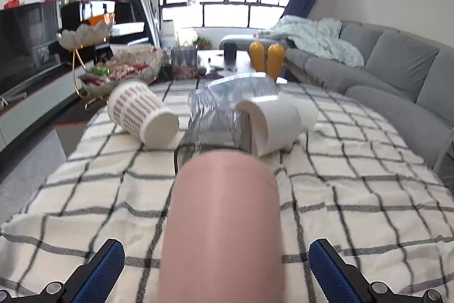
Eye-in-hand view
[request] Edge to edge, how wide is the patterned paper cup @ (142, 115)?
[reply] 6.0 centimetres
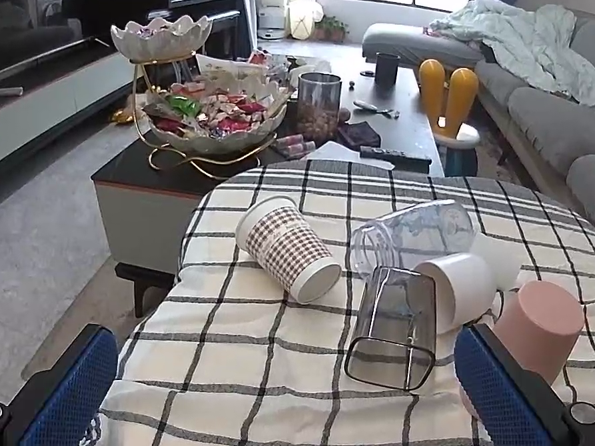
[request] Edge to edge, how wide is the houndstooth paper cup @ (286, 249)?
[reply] 6.0 centimetres
